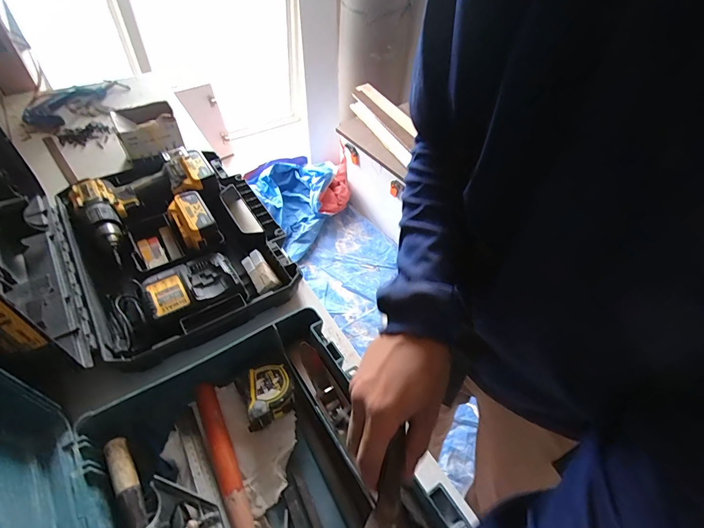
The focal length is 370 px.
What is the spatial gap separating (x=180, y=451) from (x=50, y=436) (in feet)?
0.476

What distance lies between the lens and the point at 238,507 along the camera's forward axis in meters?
0.434

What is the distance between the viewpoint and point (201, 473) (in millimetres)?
470

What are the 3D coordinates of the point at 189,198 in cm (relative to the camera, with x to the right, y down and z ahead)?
(-31.1, -12.5, 70.1)

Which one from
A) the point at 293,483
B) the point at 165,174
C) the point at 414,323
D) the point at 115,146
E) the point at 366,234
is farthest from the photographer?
the point at 366,234

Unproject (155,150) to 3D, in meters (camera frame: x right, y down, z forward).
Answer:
(-0.462, -0.267, 0.857)

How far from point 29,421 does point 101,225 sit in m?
0.356

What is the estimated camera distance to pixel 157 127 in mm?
824

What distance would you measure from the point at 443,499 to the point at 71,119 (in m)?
1.215

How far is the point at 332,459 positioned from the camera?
51.8cm

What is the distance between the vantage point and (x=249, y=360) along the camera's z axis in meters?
0.545

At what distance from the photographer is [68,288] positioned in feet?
1.877

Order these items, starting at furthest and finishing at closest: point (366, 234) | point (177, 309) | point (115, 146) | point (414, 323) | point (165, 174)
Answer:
point (366, 234) > point (115, 146) > point (165, 174) > point (177, 309) > point (414, 323)

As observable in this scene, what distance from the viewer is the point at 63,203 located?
2.330 ft

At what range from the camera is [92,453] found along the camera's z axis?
0.443 m

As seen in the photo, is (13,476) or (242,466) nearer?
(13,476)

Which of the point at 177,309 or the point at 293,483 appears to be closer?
the point at 293,483

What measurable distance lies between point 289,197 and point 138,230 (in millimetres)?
1265

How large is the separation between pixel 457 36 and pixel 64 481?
568 mm

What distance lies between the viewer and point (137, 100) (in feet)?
3.931

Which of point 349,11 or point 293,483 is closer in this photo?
point 293,483

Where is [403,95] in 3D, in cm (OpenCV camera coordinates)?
(33.2, -108.9, 235.6)

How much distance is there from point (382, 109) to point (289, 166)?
0.573 metres
